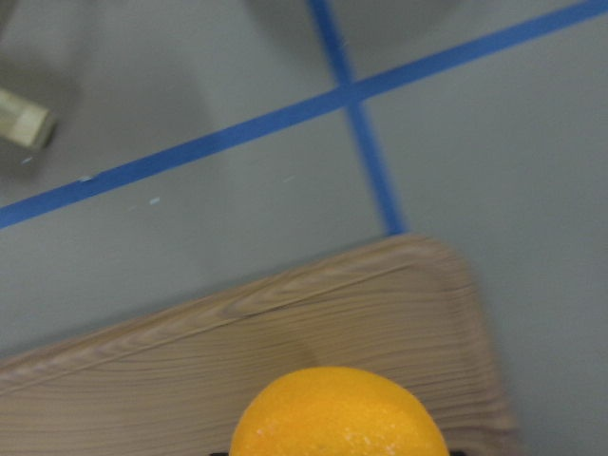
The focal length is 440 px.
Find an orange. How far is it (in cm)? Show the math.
Position in the image: (317, 410)
Opposite edges: (245, 411), (426, 411)
Apparent size = 426 − 245 = 181 px
Actual size ≈ 6.4 cm
Distance from the camera = focal length × actual size ÷ apparent size = 440 × 6.4 ÷ 181 = 15.6 cm
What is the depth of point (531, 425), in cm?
21.8
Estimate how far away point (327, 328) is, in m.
0.20
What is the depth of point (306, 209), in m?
0.22
